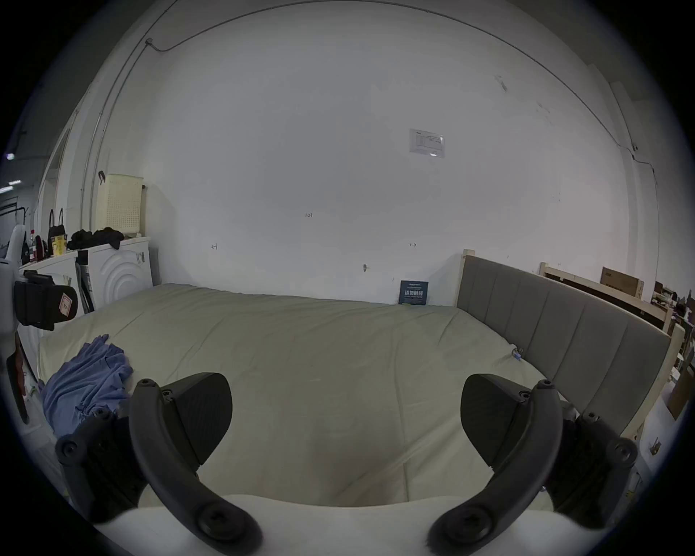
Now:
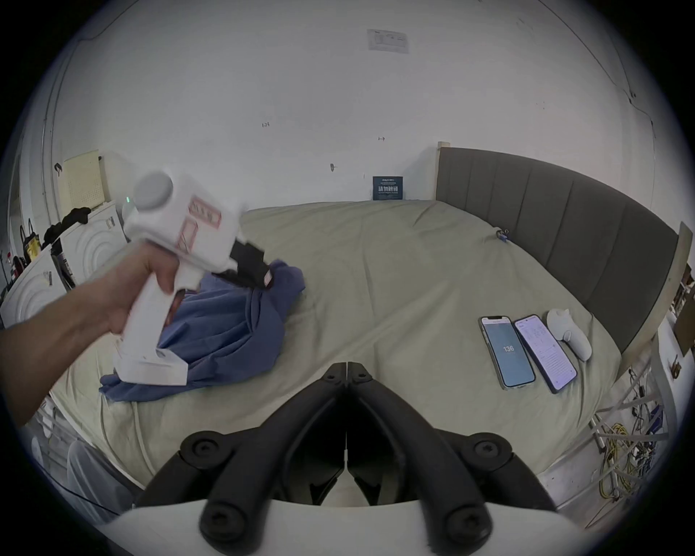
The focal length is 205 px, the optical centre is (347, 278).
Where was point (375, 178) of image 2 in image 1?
[402, 282]
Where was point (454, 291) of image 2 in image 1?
hidden
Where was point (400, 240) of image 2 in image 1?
[426, 362]
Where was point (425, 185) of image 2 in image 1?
[449, 291]
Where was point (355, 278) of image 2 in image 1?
[388, 403]
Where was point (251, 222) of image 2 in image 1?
[283, 314]
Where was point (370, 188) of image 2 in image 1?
[397, 292]
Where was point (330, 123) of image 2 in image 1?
[368, 225]
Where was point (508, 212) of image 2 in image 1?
[524, 331]
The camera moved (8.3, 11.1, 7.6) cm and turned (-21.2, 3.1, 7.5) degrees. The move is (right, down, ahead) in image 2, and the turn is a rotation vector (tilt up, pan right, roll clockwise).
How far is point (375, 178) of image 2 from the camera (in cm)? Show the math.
In image 1: (402, 282)
Lens distortion: too large to triangulate
Estimated depth ≈ 106.7 cm
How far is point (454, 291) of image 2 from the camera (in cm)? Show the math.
In image 1: hidden, so can't triangulate
Estimated depth ≈ 38.3 cm
